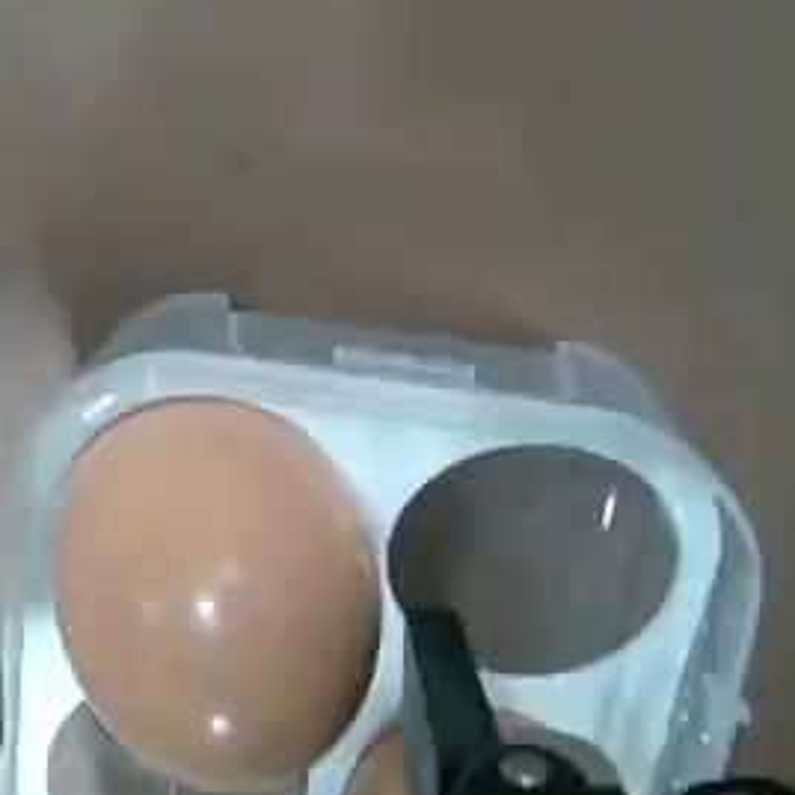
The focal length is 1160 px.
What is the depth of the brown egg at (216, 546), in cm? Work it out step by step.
Physical span ≈ 4.8 cm
Opposite edges: (216, 401), (216, 790)
Span in the image = 790 - 401 = 389 px
Depth = focal length × physical span / span in the image = 1160 × 4.8 / 389 = 14.3 cm
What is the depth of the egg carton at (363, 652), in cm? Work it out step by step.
Physical span ≈ 10.7 cm
Opposite edges: (0, 603), (743, 704)
Span in the image = √((743 - 0)² + (704 - 603)²) = 750 px
Depth = focal length × physical span / span in the image = 1160 × 10.7 / 750 = 16.5 cm
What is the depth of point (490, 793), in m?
0.10
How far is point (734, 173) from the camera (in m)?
0.17
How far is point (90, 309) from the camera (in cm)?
18.8
